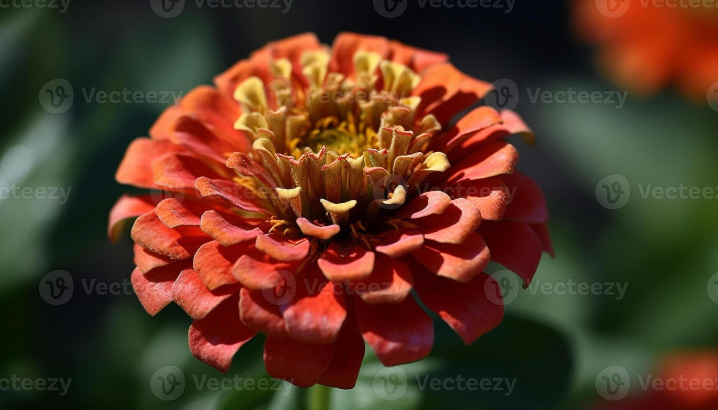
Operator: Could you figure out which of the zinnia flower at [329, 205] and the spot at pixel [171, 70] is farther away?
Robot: The spot at pixel [171, 70].
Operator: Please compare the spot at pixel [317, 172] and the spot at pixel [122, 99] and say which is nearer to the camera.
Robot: The spot at pixel [317, 172].
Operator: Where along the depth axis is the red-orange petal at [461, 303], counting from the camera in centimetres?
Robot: 16.3 centimetres.
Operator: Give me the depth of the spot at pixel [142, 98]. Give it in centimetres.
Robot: 23.6 centimetres.
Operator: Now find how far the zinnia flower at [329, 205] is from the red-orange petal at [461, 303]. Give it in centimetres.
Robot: 2.7 centimetres.
